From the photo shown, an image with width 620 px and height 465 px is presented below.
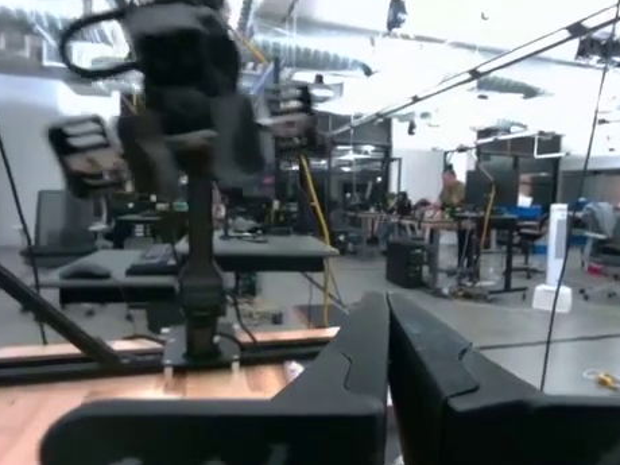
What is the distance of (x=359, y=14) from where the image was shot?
417.5 centimetres

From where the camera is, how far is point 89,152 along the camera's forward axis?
314 mm

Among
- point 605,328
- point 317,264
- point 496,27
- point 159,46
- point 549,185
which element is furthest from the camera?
point 549,185

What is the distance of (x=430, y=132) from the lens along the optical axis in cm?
542.2

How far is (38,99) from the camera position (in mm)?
4795

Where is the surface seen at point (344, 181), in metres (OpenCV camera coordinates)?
(0.454, -0.661, 5.604)

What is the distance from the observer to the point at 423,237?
16.655ft

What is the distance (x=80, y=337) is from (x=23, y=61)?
5087mm

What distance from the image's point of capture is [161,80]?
12.33 inches

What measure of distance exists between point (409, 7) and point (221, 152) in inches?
171.72

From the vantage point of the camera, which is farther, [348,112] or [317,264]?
[348,112]

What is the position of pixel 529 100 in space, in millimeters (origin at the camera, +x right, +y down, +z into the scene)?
(2680, -1617, 5083)

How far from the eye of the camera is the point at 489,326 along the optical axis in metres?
3.588

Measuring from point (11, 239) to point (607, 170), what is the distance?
6645 mm

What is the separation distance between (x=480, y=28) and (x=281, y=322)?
130.61 inches

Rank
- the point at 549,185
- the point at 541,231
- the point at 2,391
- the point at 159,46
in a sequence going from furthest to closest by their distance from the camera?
the point at 549,185, the point at 541,231, the point at 2,391, the point at 159,46

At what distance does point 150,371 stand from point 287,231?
36.40 inches

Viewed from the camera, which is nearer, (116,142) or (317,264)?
(116,142)

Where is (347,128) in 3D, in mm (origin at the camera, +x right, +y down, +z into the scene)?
(470, -1289, 5386)

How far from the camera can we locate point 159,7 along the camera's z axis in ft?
1.106

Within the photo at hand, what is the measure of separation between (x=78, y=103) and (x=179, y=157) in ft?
17.438

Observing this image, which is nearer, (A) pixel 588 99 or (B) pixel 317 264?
(B) pixel 317 264

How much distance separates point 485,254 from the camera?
478.8 cm
